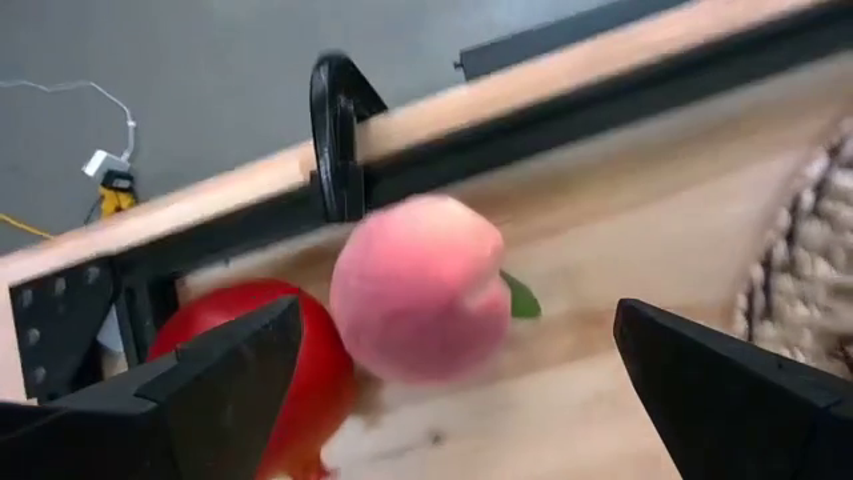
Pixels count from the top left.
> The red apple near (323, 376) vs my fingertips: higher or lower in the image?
lower
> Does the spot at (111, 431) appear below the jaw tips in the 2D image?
yes
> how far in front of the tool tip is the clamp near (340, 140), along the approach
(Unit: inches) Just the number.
3.7
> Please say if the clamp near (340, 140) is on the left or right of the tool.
left
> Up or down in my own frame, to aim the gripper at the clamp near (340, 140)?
up
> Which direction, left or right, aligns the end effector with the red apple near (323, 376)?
left
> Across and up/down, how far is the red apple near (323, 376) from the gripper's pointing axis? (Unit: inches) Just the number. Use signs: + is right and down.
(-1.9, 1.7)
